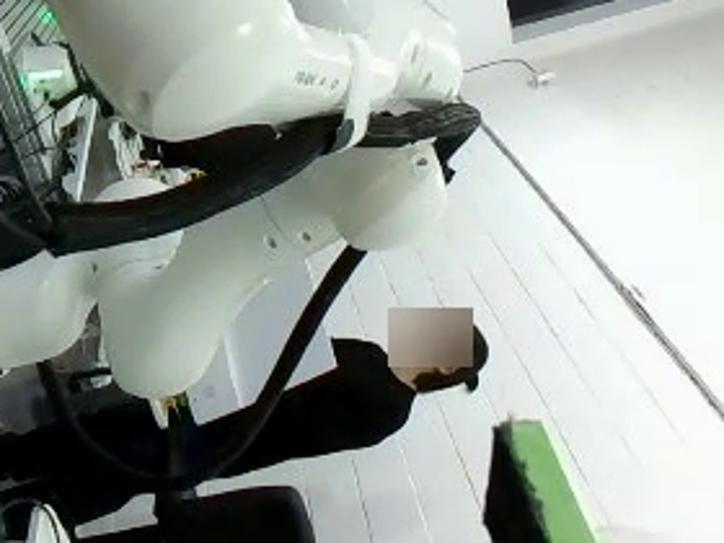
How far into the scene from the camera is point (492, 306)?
3472 millimetres

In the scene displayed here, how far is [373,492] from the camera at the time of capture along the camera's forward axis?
2.915 m

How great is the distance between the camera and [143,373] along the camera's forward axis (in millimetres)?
936

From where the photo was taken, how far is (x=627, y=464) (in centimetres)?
270.6

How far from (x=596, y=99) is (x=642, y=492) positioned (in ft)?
8.014

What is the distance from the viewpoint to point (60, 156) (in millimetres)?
1951

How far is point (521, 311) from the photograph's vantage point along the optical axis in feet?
11.190

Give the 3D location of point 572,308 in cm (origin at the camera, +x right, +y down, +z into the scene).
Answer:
(76.6, 14.6, 333.8)

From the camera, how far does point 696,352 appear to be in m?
2.980

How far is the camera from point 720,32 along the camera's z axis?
4.717 meters

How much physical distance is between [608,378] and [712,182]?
45.96 inches

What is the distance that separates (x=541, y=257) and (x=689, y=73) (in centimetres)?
155.7

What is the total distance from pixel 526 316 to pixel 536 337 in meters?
0.118

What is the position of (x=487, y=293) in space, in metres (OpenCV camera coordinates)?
(0.481, 0.089, 3.555)

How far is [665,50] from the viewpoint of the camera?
4715mm

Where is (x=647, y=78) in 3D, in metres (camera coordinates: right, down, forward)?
(1.468, -0.939, 4.527)
